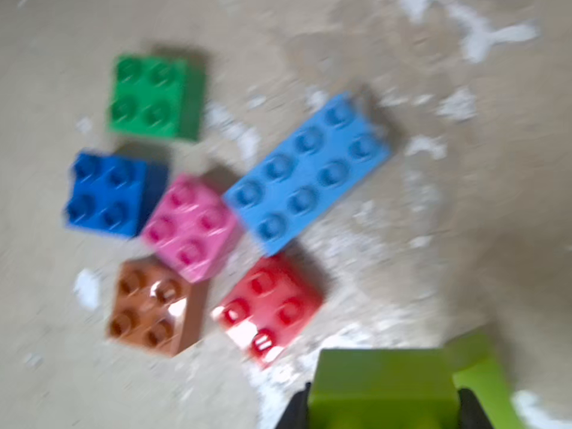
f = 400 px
What distance is the green brick seen at (154, 96) from the camera at?
=> about 0.187 m
Give the 3D distance separating the orange-brown brick seen at (154, 308) and the red brick seen at (269, 308).
=> about 0.050 m
Tell me the distance from the viewpoint to the dark blue brick seen at (112, 197).
=> about 0.194 m
What's the depth of the pink brick seen at (190, 227) in this frame?
=> about 0.183 m
